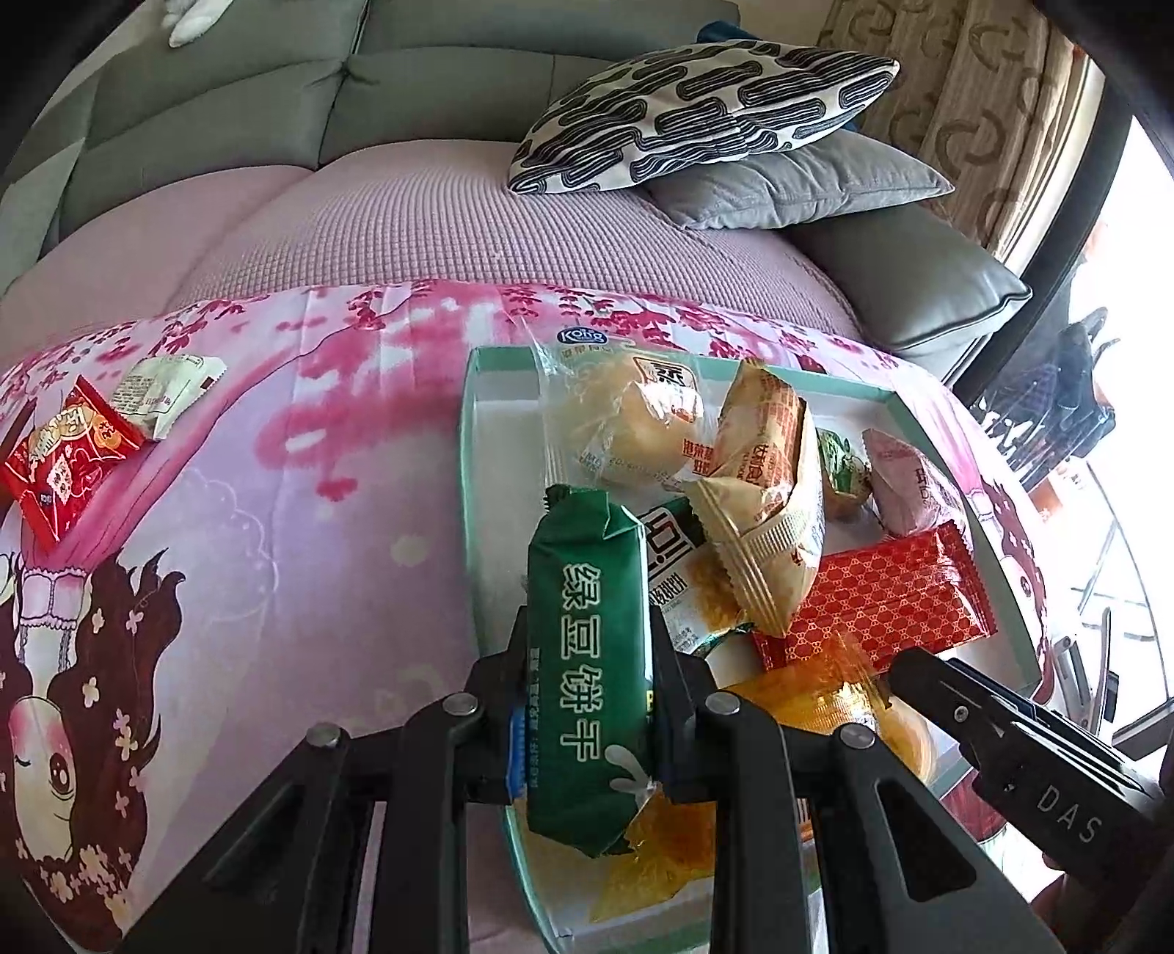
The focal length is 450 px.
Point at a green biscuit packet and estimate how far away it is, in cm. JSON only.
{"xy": [588, 637], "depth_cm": 8.6}
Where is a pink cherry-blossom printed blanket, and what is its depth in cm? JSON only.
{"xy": [263, 577], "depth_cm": 13.5}
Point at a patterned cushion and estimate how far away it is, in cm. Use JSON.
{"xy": [609, 127], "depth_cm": 32.1}
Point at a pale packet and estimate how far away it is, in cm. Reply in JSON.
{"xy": [760, 498], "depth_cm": 11.4}
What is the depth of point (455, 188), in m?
0.346
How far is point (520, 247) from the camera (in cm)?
31.2
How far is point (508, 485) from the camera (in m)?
0.181
